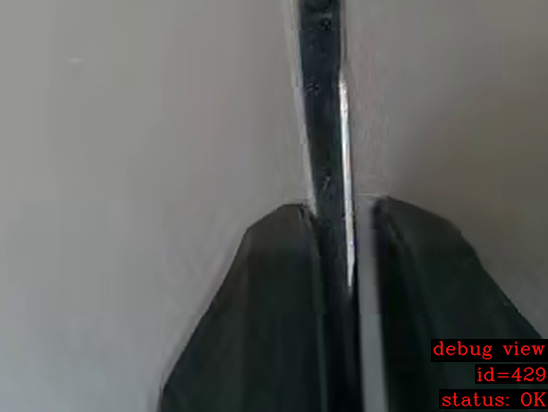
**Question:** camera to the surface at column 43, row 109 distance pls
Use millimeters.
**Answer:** 132

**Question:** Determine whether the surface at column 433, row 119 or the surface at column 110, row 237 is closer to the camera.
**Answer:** surface at column 433, row 119

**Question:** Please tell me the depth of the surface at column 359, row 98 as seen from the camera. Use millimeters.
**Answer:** 96

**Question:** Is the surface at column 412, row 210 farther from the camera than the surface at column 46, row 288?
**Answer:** Nope

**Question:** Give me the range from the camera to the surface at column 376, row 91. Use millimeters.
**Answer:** 94

